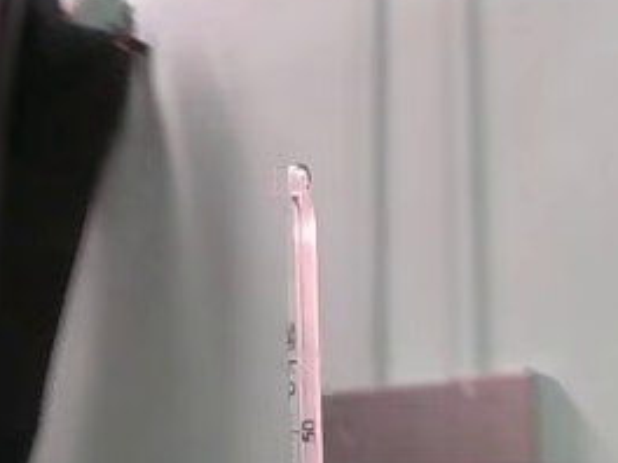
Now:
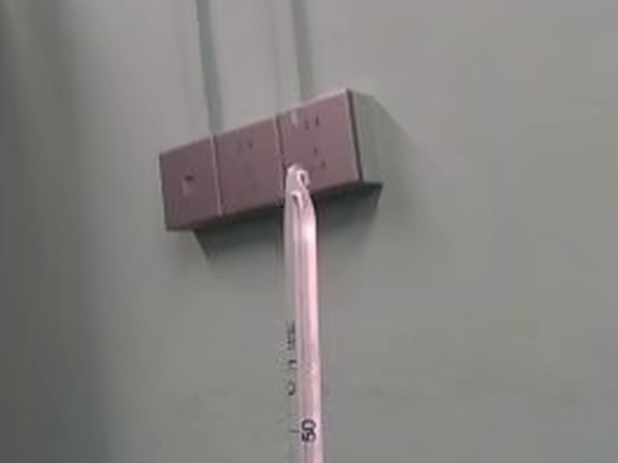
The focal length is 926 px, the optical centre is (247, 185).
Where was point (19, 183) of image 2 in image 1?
[168, 387]
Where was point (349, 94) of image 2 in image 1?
[530, 374]
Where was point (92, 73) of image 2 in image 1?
[257, 292]
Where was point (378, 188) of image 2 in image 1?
out of view
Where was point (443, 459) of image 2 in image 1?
out of view
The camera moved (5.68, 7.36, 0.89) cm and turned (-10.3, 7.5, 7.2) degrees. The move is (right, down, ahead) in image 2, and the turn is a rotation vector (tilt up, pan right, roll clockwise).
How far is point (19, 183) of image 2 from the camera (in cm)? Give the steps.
Match in image 1: (168, 387)
Lens distortion: small
With the camera's turn undone = (168, 387) rotated by (10.3, -7.5, -7.2) degrees = (63, 236)
Parallax in y = 236 - 183 = 53 px
Pixels from centre = 236 - 185 = 51 px
Depth = (focal length × move down - pixels from centre × move ahead) / parallax = (926 × 7.36 - 51 × 0.89) / 53 = (6815.36 - 45.39) / 53 = 6769.97 / 53 = 127.7 cm
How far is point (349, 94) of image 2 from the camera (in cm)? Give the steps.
Match in image 1: (530, 374)
Lens distortion: small
With the camera's turn undone = (530, 374) rotated by (10.3, -7.5, -7.2) degrees = (408, 174)
Parallax in y = 174 - 94 = 80 px
Pixels from centre = 174 - 185 = -11 px
Depth = (focal length × move down - pixels from centre × move ahead) / parallax = (926 × 7.36 - (-11) × 0.89) / 80 = (6815.36 - (-9.79)) / 80 = 6825.15 / 80 = 85.3 cm
